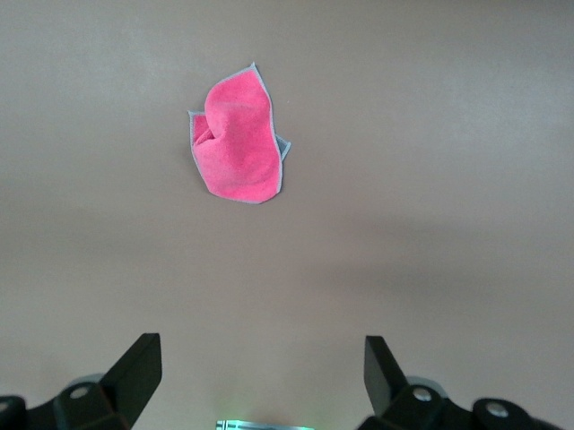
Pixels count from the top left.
### Hey, how wide's the small pink-red terry towel seen at (238, 151)? Roughly is fine. Use a full sentence.
The real-world width of the small pink-red terry towel seen at (238, 151) is close to 131 millimeters.

### Determine the length of the small pink-red terry towel seen at (238, 151). Roughly is fine. Use a full sentence.
In real life, the small pink-red terry towel seen at (238, 151) is about 190 millimeters long.

### Give me the range from the camera to the small pink-red terry towel seen at (238, 151). Roughly is fine. Use a full sentence.
Looking through the camera, the small pink-red terry towel seen at (238, 151) is about 521 millimeters away.

